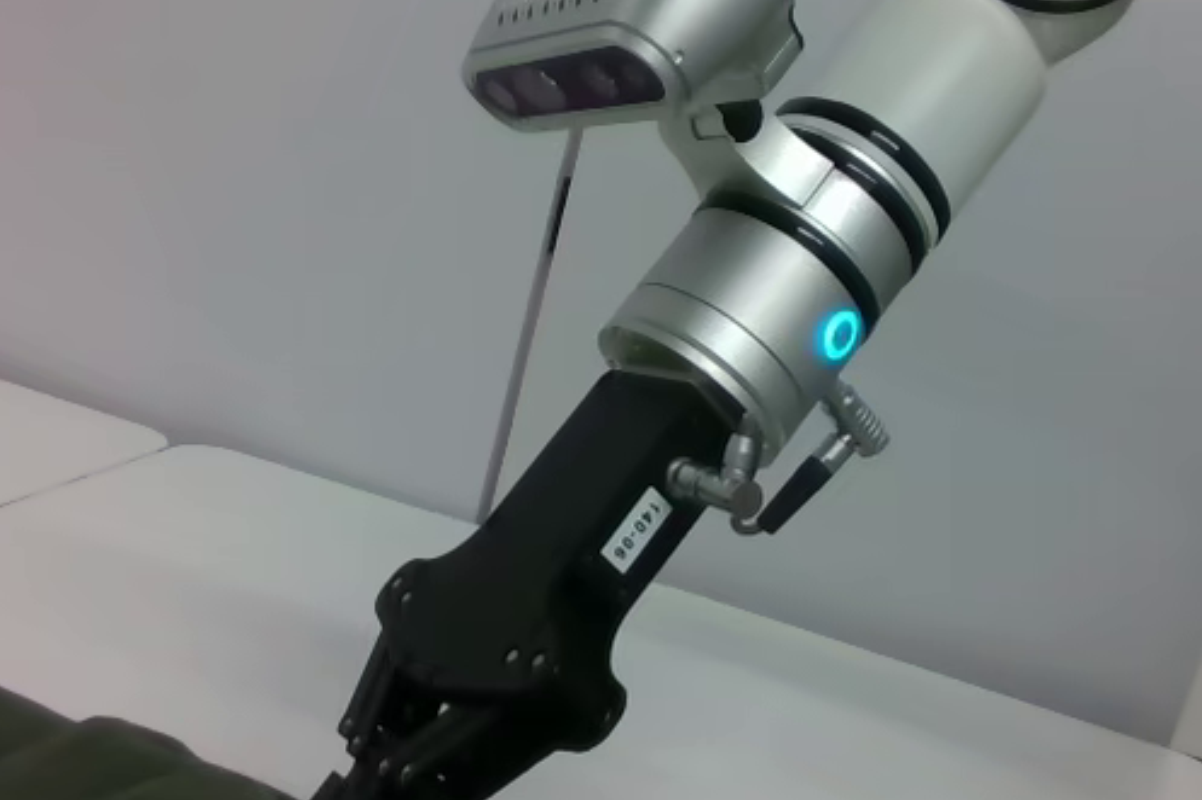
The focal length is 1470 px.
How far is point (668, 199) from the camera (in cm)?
75.7
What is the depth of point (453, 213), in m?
0.785
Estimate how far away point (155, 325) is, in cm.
83.9
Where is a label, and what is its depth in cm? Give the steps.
Pixel: (651, 511)
Edges: (612, 563), (661, 497)
Size in pixels = sqrt((661 - 612)**2 + (563 - 497)**2) = 82 px
Actual size ~ 2.2 cm
Distance from the camera = focal length * actual size / size in pixels = 1470 * 2.2 / 82 = 39.4 cm
